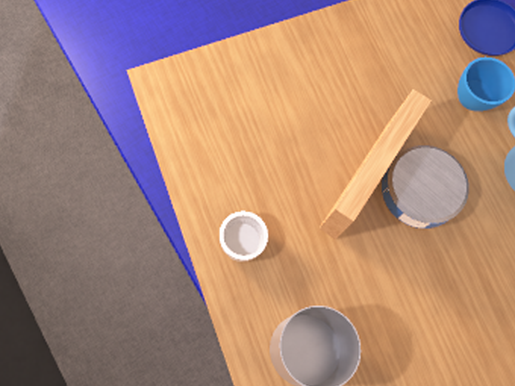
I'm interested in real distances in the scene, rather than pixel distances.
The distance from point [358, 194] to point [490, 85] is 25 centimeters.
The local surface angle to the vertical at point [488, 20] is 90°.
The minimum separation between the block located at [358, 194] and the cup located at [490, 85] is 7 centimeters.
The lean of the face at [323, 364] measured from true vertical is 90°.
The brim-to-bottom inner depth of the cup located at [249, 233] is 3 centimeters.
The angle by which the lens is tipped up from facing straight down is 15°.
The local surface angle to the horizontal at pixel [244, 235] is 1°.
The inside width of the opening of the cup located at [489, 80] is 5 centimeters.
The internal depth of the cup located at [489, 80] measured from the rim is 4 centimeters.
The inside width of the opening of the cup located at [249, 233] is 4 centimeters.
